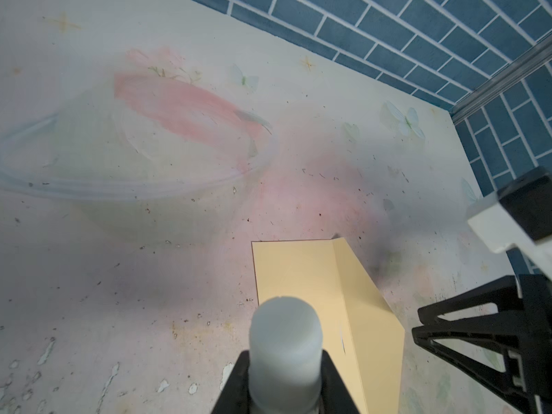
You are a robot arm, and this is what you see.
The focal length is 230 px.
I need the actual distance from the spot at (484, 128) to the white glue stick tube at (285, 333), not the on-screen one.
About 80.0 centimetres.
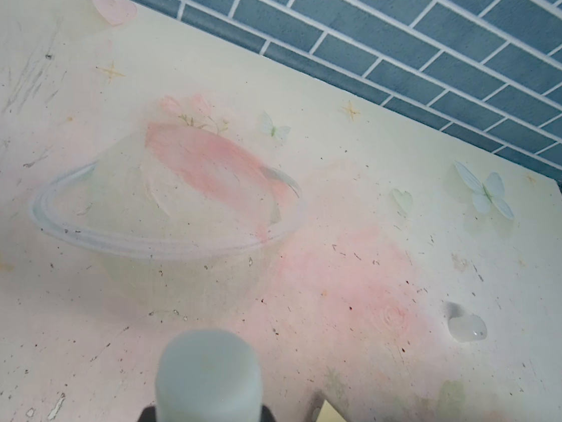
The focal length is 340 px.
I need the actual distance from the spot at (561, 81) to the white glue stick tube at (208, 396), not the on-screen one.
About 67.7 centimetres.
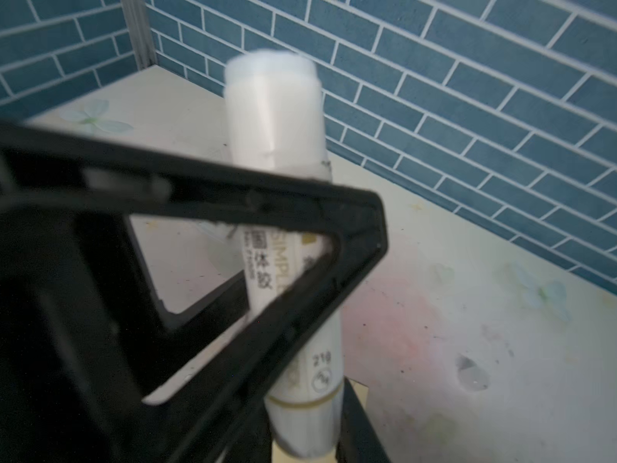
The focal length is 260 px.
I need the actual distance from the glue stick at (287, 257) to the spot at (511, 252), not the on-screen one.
About 60.0 centimetres.
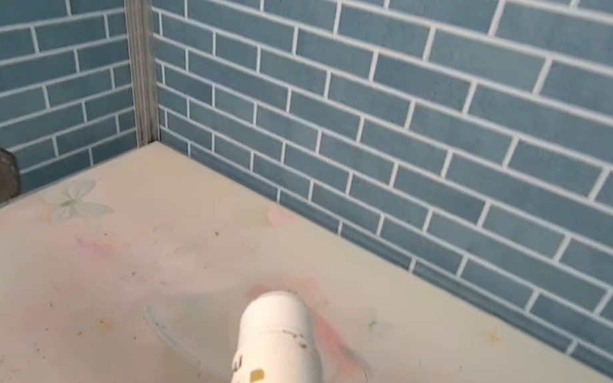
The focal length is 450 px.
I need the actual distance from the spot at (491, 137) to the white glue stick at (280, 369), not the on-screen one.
About 50.7 centimetres.
